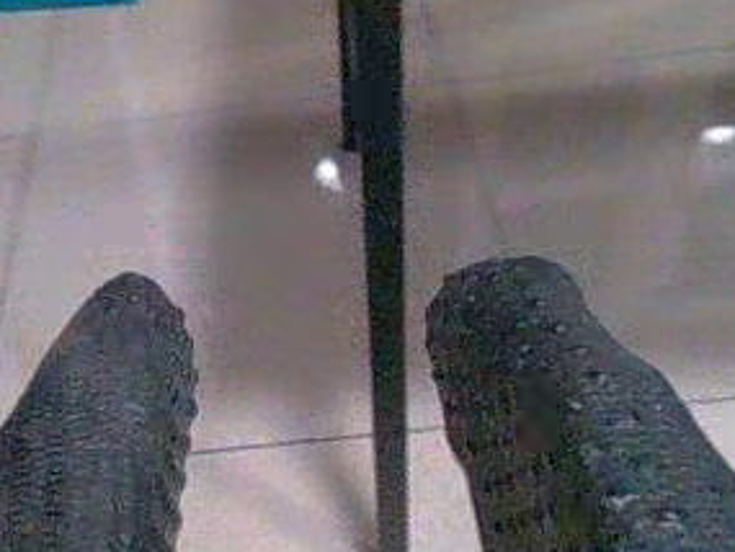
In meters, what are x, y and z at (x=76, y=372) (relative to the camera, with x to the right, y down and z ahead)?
(-0.021, 0.007, 0.075)

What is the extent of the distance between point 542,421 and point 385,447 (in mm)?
682

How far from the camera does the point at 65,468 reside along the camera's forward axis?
65mm

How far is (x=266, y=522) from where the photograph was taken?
0.916m

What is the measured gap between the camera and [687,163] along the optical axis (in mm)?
1232

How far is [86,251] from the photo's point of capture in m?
1.154

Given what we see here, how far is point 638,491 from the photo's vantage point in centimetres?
6.5

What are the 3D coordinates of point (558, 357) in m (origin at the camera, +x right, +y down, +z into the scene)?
(0.013, 0.006, 0.078)

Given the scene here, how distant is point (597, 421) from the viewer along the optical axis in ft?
0.231

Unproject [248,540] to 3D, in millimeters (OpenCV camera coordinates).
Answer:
(-103, 226, 904)

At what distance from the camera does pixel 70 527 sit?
0.204 feet

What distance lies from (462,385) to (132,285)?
0.100 ft

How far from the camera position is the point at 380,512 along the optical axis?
0.801 meters

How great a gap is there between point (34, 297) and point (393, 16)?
701 mm

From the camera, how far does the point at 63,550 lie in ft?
0.200
